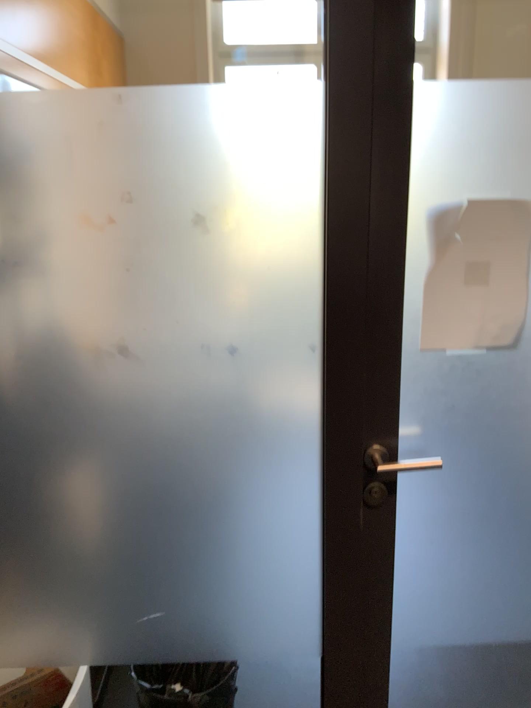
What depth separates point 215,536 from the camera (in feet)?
4.29

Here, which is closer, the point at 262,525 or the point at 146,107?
the point at 146,107

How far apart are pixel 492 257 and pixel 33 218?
88 cm

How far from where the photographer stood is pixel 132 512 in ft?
4.19

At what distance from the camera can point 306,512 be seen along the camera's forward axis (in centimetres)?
129

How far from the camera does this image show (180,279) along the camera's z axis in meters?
1.15

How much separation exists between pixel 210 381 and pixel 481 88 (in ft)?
2.47

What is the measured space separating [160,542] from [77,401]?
0.36 meters

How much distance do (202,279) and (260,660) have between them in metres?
0.92

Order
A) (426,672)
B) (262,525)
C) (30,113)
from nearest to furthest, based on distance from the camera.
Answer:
(30,113)
(262,525)
(426,672)

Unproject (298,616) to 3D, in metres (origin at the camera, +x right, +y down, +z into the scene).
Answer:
(0.08, 0.61, 1.34)

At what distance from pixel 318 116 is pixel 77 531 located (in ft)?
3.23

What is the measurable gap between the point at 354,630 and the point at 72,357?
88 cm

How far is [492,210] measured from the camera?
3.72ft

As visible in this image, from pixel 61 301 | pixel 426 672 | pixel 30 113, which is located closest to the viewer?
pixel 30 113

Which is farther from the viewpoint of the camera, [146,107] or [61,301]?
[61,301]

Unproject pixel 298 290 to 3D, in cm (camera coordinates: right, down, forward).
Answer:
(7, -11, 115)

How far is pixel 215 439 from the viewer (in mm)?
1236

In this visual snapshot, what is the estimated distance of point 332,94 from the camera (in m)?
1.03

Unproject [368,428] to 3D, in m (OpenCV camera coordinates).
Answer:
(0.21, 0.17, 1.21)

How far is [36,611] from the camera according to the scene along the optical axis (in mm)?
1335

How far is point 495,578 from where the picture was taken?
135cm

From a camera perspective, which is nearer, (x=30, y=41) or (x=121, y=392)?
(x=121, y=392)
